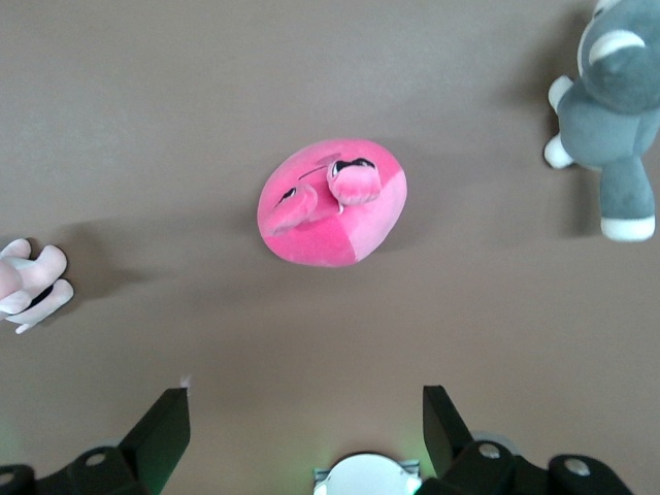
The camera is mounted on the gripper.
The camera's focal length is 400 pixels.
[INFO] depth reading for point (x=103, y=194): 57.3 centimetres
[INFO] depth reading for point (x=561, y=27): 48.7 centimetres
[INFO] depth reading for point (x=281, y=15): 49.9 centimetres
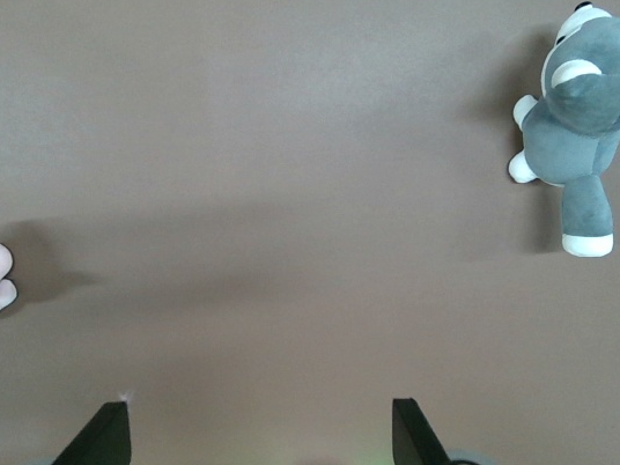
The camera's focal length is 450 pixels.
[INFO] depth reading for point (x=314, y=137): 59.9 centimetres
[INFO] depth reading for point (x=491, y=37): 57.9 centimetres
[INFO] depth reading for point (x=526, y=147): 57.7 centimetres
